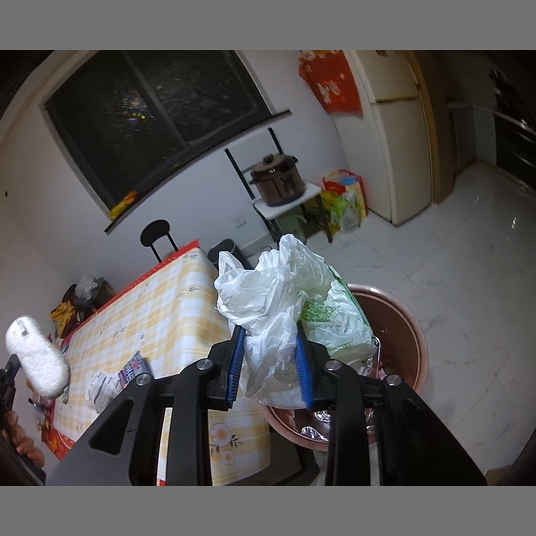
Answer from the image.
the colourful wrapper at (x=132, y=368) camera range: 33.3cm
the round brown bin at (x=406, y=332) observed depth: 25.3cm
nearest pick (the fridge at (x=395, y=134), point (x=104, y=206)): the fridge at (x=395, y=134)
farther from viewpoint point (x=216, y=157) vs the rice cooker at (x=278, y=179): point (x=216, y=157)
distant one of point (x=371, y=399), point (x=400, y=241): point (x=400, y=241)
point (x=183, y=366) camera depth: 26.4cm
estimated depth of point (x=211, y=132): 119.5cm
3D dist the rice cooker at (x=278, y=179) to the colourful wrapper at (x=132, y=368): 105.2cm
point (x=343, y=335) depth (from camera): 12.3cm
